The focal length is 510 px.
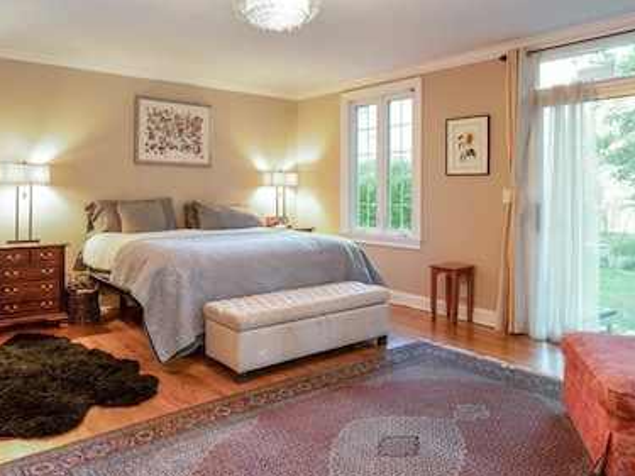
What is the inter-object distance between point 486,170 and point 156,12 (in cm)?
306

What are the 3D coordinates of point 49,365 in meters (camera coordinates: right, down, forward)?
(-1.76, 0.83, 3.30)

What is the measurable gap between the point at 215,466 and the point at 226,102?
4382 mm

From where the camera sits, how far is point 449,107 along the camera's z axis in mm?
4836

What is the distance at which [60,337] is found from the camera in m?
3.97

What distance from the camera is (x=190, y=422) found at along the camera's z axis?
8.61 ft

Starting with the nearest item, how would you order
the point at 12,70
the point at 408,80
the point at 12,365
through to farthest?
the point at 12,365 < the point at 12,70 < the point at 408,80

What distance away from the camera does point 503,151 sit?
4467 mm

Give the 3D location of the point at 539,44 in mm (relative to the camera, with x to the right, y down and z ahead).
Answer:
(1793, -1582, 4129)

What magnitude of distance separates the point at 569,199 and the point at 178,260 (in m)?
2.99

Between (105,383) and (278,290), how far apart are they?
131 cm

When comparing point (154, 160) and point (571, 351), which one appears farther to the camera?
point (154, 160)

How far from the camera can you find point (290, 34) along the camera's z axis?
3.99 m

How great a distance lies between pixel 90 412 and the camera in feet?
8.89

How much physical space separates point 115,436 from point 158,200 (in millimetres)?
3079

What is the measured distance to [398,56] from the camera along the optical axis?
468cm

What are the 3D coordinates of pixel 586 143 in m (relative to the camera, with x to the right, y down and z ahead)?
(2.03, -0.74, 3.95)

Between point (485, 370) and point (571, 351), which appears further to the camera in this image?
point (485, 370)

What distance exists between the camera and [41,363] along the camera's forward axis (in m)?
3.33

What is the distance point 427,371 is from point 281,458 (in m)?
1.41

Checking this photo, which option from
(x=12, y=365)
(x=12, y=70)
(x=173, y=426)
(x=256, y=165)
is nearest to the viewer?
(x=173, y=426)

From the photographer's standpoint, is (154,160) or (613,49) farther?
(154,160)

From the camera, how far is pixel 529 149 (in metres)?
4.30
